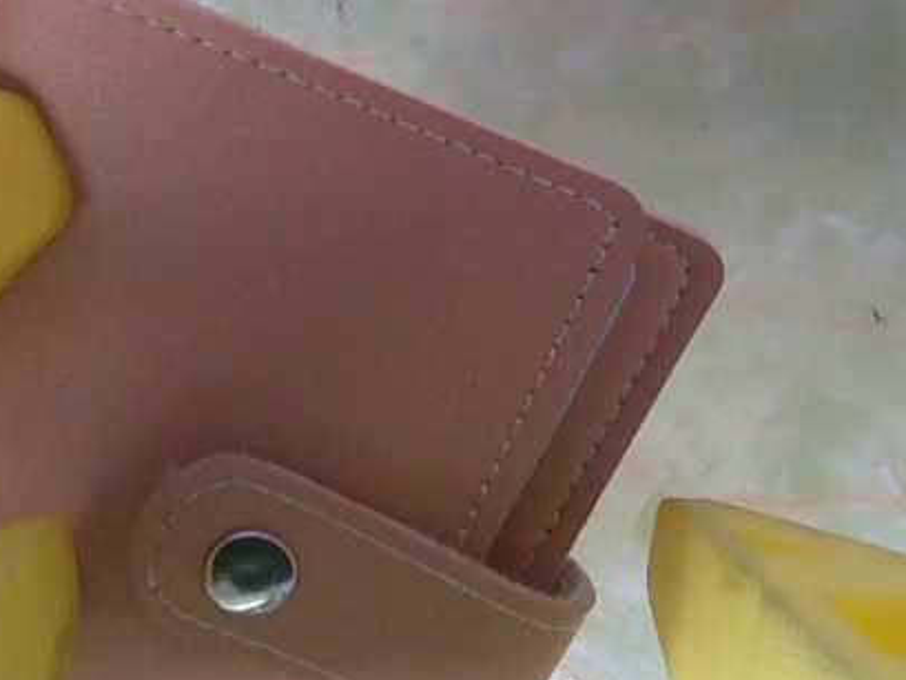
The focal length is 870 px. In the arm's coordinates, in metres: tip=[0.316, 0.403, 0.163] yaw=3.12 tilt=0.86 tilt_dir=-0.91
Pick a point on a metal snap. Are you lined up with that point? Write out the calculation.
Metal snap: at (246, 565)
Where the gripper would land if it went straight down: (361, 549)
Offset right in the image ≈ -0.007 m
Offset up in the image ≈ 0.000 m
Image right, in the arm's axes = (cos(yaw), sin(yaw)) = (cos(3.12), sin(3.12)) = (-1.000, 0.022)
Image up, in the arm's axes = (-sin(yaw), cos(yaw)) = (-0.022, -1.000)
Move = offset right · image right + offset up · image up = -0.007 · (-1.000, 0.022) + 0.000 · (-0.022, -1.000) = (0.007, 0.000) m
Goal = tip + move = (0.316, 0.403) + (0.007, 0.000) = (0.323, 0.403) m
Distance to move = √(0.007² + 0.000²) = 0.007 m
Lined up (within 0.02 m)? 0.007 < 0.02, so yes
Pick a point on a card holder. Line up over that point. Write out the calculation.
Card holder: at (322, 289)
Where the gripper would land if it went straight down: (361, 549)
Offset right in the image ≈ 0.002 m
Offset up in the image ≈ 0.027 m
Image right, in the arm's axes = (cos(yaw), sin(yaw)) = (cos(3.12), sin(3.12)) = (-1.000, 0.022)
Image up, in the arm's axes = (-sin(yaw), cos(yaw)) = (-0.022, -1.000)
Move = offset right · image right + offset up · image up = 0.002 · (-1.000, 0.022) + 0.027 · (-0.022, -1.000) = (-0.003, -0.027) m
Goal = tip + move = (0.316, 0.403) + (-0.003, -0.027) = (0.313, 0.376) m
Distance to move = √((-0.003)² + (-0.027)²) = 0.027 m
Lined up before the move (within 0.02 m)? 0.027 ≥ 0.02, so no
